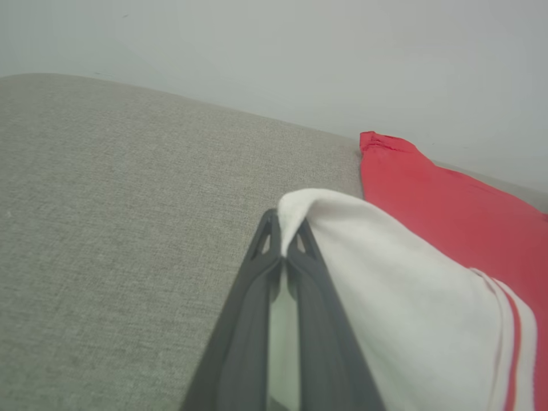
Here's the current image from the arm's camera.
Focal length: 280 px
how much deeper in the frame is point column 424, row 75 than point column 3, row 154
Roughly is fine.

26 cm

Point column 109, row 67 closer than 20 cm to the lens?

no

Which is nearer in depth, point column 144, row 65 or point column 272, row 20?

point column 272, row 20

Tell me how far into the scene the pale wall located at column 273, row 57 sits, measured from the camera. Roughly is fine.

49 cm

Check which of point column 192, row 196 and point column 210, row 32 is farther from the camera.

point column 210, row 32

